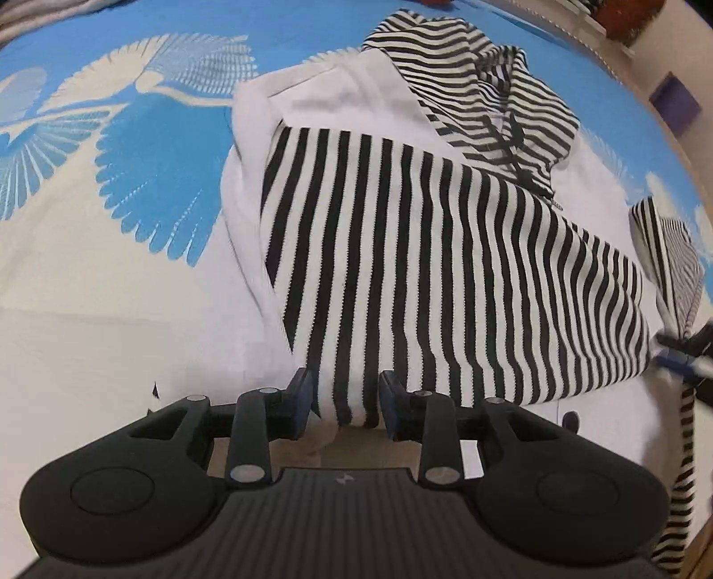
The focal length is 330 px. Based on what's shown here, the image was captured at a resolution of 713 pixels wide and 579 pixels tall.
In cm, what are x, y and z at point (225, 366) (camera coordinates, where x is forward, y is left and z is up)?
(17.1, 6.8, -3.8)

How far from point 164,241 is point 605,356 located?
34.9cm

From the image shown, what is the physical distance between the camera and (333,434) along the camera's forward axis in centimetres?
16.6

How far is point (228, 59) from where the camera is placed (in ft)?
0.88

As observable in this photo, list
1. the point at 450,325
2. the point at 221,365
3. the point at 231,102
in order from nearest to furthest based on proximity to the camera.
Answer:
the point at 221,365
the point at 450,325
the point at 231,102

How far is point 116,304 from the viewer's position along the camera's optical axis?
167mm

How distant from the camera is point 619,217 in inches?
12.45

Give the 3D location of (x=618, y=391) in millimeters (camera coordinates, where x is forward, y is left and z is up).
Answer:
(218, -243, -85)

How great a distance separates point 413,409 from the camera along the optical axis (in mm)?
100

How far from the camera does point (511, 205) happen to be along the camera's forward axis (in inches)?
9.03

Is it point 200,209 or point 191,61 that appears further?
point 191,61

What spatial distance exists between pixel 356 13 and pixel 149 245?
46.1cm

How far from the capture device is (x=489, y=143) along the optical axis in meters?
0.27

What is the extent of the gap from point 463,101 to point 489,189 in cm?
14.1

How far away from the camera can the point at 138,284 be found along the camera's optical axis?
0.17 m

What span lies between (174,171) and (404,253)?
177mm

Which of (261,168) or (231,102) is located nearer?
(261,168)

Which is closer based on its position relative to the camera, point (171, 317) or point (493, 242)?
point (171, 317)

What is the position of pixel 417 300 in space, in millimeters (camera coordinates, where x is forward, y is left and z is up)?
(205, -42, -2)

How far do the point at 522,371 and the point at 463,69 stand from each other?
1.081 feet

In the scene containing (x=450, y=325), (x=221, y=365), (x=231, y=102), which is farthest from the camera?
(x=231, y=102)

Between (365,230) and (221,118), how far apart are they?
16.0cm

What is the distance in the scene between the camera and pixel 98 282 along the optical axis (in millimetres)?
168
